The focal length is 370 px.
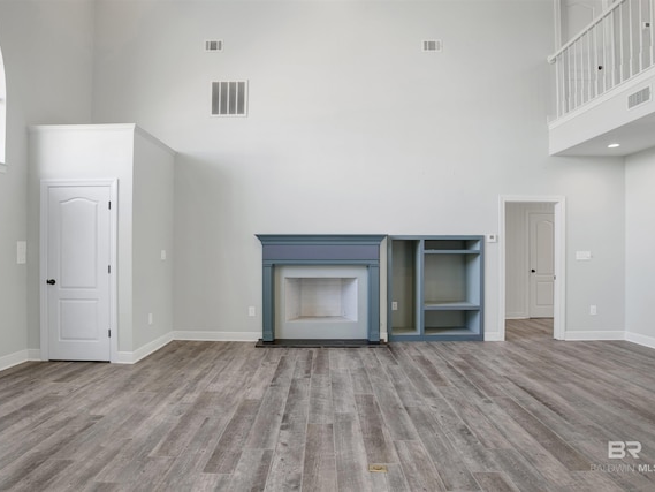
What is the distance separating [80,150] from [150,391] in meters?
2.82

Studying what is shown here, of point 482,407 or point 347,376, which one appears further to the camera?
point 347,376

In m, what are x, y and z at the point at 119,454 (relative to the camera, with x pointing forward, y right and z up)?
(2.24, -1.29, -1.29)

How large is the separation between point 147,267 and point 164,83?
2.77 m

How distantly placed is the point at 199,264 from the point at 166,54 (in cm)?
310

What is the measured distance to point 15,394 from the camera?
3.13m

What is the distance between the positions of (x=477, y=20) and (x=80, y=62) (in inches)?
224

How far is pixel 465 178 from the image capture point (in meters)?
5.38

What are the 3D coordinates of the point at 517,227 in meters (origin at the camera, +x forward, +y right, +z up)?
(7.12, 3.61, 0.35)

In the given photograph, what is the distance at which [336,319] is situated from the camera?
523 cm

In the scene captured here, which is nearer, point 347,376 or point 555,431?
point 555,431

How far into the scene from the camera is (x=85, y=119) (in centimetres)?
512

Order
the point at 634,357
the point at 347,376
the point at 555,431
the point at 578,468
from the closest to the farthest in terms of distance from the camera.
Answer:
the point at 578,468
the point at 555,431
the point at 347,376
the point at 634,357

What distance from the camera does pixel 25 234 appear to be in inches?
161

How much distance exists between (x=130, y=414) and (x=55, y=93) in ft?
13.6

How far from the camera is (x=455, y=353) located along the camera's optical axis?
15.3ft

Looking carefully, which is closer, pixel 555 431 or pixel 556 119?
pixel 555 431

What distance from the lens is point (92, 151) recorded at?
409 centimetres

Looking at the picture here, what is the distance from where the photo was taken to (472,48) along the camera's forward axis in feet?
17.8

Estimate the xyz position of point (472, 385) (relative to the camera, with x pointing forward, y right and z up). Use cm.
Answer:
(352, 137, -132)

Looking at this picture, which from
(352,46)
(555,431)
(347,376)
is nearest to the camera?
(555,431)

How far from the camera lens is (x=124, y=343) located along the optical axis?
4079 mm

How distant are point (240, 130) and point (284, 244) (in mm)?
1801
